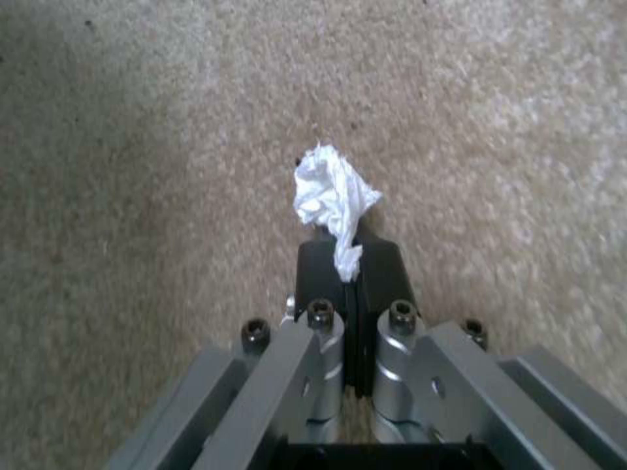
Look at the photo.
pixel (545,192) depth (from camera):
0.13 m
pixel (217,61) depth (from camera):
0.15 m
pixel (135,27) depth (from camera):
0.16 m
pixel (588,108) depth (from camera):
0.13 m
